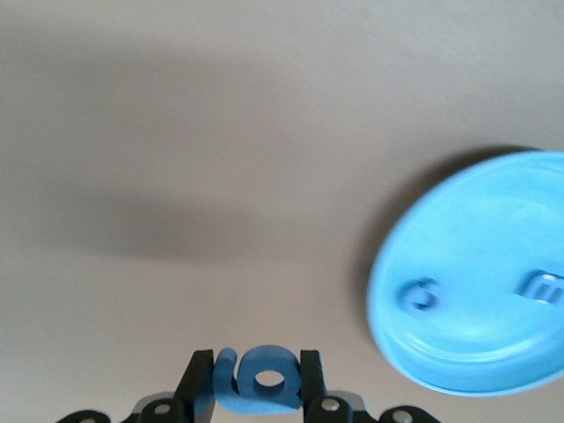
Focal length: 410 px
| farther from lens, pixel (361,422) or pixel (129,408) | pixel (129,408) |
| pixel (92,197) / pixel (122,114) distance | 6 cm |
| farthest of pixel (92,197) and pixel (296,310) | pixel (296,310) |
| depth reading for pixel (529,376) | 32 cm |
| pixel (86,390) distance from viewpoint | 33 cm |
| pixel (122,114) depth from viewpoint | 25 cm |
